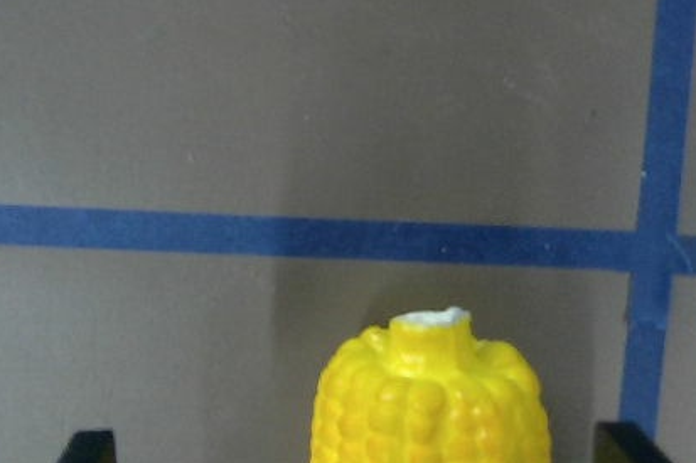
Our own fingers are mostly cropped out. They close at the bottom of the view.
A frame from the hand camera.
1. what's the in-plane offset to the corn at (428, 430) from the tool tip's line
[centimeters]
1.4 centimeters to the right, then 0.8 centimeters up.
